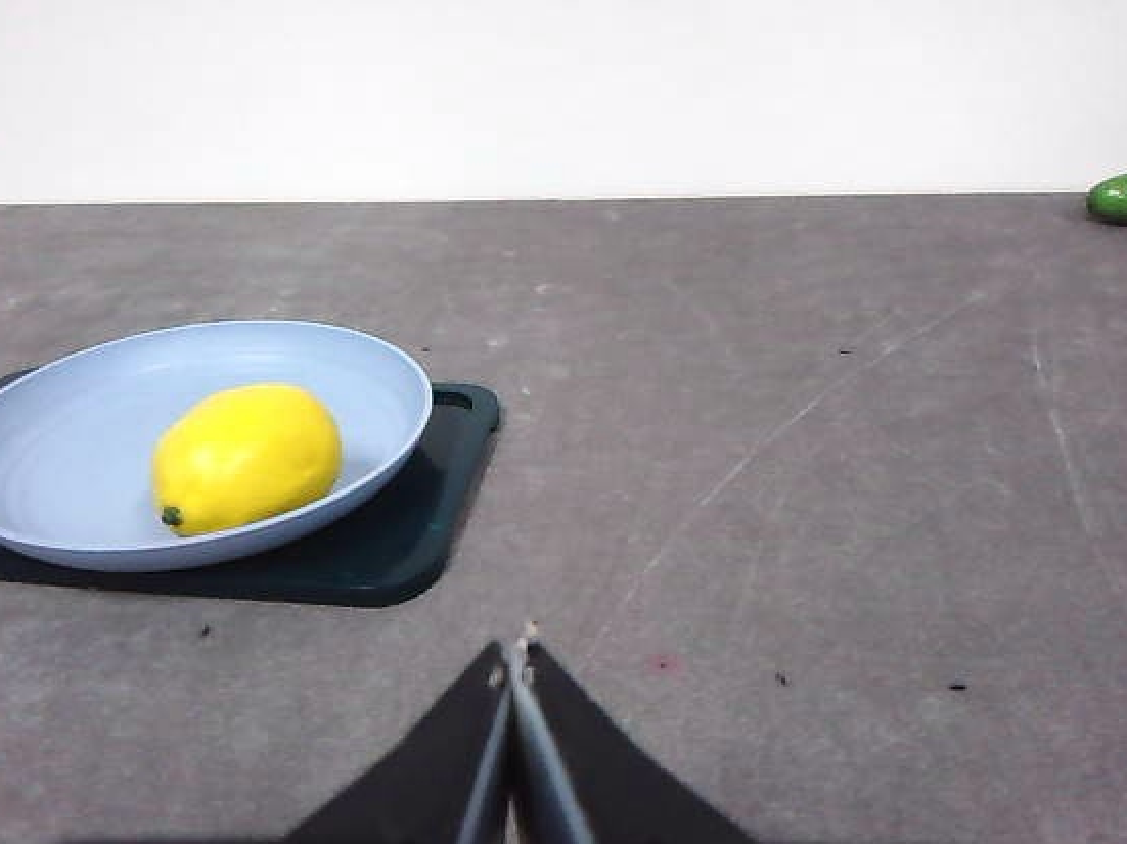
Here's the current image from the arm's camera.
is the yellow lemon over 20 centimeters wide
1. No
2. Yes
1.
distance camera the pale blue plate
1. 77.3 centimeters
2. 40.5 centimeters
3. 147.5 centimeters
2.
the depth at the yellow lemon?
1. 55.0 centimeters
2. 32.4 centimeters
2.
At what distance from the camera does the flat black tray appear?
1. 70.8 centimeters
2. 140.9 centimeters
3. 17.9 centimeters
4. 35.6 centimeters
4.
